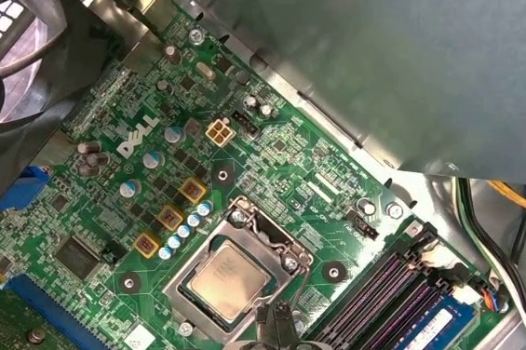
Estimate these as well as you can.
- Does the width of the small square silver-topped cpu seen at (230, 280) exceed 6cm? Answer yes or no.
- no
